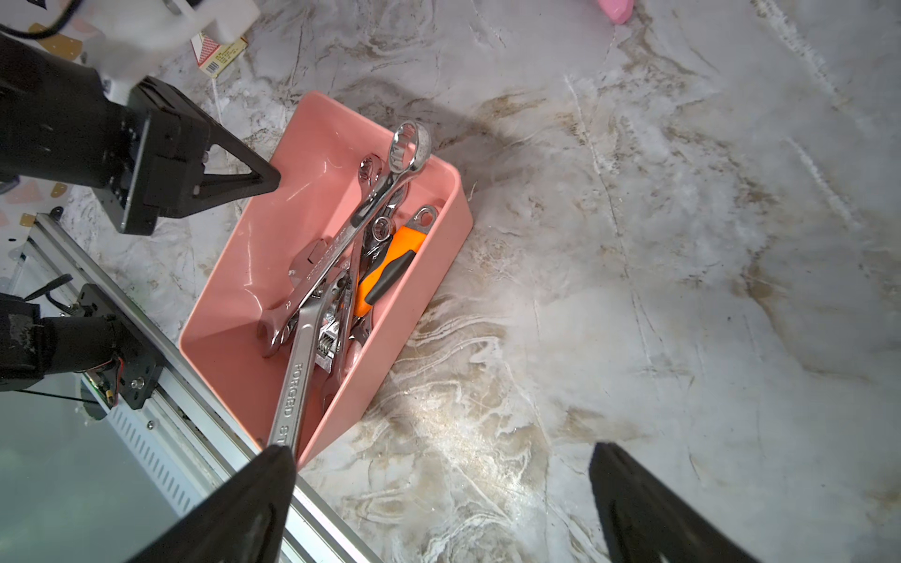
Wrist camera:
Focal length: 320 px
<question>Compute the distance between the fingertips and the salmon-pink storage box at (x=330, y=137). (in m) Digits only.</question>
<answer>0.270</answer>
